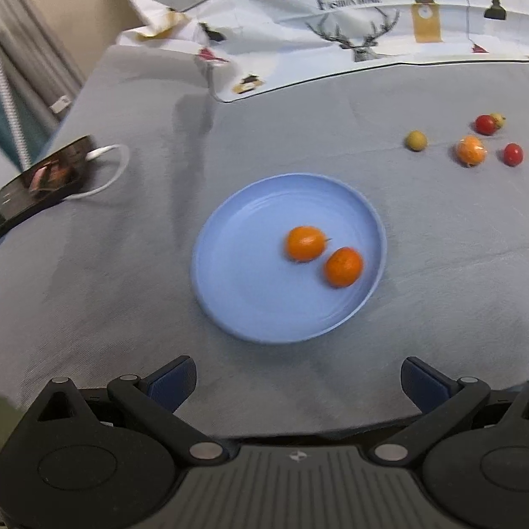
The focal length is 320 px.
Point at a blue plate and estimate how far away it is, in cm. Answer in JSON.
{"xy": [242, 297], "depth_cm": 31.8}
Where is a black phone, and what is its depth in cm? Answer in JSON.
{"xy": [43, 178], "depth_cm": 23.1}
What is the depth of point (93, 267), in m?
0.23
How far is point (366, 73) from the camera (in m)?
0.46
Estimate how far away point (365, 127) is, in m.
0.41
